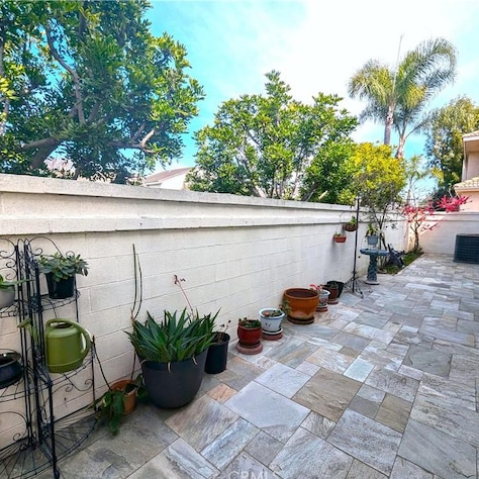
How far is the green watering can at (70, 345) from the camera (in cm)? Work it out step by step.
Endpoints: (62, 318), (62, 373)
Real span ≈ 32.1 cm
Span in pixels = 373 - 318 = 55 px
Focal length ≈ 270 px
Distance = focal length · real span / span in pixels = 270 · 32.1 / 55 = 157.6 cm
